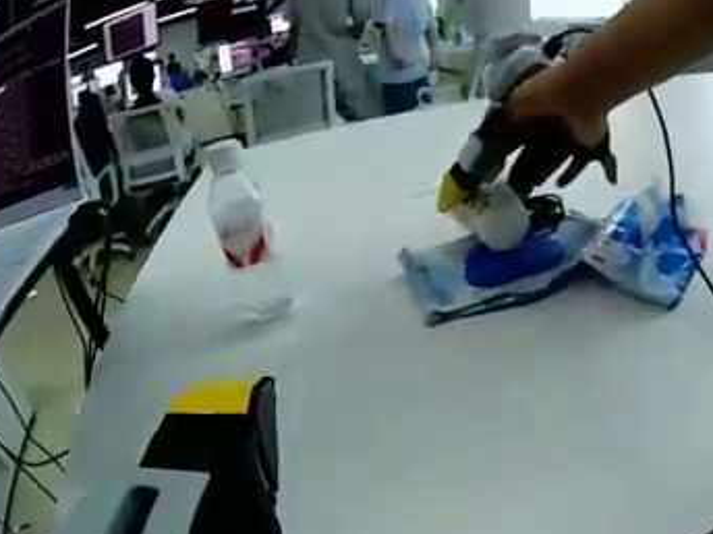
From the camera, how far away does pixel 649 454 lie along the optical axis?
0.697ft

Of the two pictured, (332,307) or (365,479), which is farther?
(332,307)

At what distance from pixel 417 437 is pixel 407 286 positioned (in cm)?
19.0

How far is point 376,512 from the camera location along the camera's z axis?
0.808ft

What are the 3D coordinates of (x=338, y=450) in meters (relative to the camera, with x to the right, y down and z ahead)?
(-0.021, 0.129, 0.296)

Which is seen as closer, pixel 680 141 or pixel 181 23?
pixel 680 141

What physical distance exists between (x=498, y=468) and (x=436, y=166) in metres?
0.585

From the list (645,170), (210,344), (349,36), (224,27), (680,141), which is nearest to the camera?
(210,344)

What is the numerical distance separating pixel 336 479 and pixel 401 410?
0.240 ft

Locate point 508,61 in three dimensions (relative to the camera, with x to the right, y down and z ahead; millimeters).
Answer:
(131, -187, 349)

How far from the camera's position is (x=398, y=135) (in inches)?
38.15

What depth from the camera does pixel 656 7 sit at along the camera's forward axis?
0.668 feet

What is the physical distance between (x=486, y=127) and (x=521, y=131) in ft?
0.109

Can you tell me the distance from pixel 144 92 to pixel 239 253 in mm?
2557

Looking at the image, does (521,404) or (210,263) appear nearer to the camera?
(521,404)

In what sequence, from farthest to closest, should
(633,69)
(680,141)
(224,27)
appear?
(224,27)
(680,141)
(633,69)

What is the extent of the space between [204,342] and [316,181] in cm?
44.3

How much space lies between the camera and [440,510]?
0.775 feet

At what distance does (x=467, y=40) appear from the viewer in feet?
10.311

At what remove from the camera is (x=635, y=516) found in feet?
0.605

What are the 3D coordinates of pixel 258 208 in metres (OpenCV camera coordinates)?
(-0.096, -0.052, 0.411)

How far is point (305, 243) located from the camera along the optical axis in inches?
23.29

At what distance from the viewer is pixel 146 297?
55.3 cm
